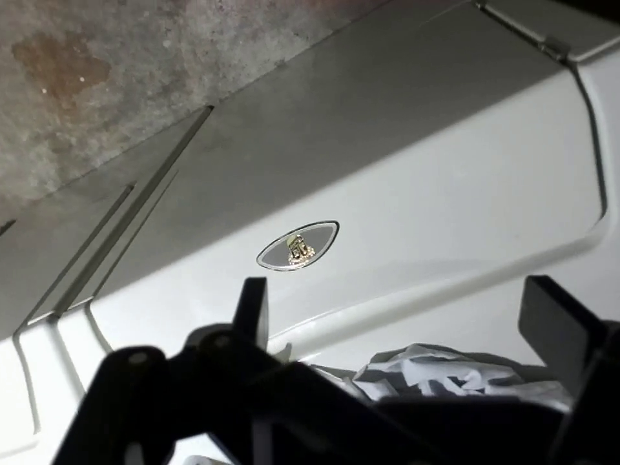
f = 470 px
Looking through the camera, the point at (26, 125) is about 1370 millimeters away.
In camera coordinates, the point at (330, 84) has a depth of 777 millimeters.
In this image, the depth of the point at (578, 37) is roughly 411 millimeters.
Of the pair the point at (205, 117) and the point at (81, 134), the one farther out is the point at (81, 134).
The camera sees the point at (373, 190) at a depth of 439 millimeters.
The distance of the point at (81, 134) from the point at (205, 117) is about 444 millimeters.
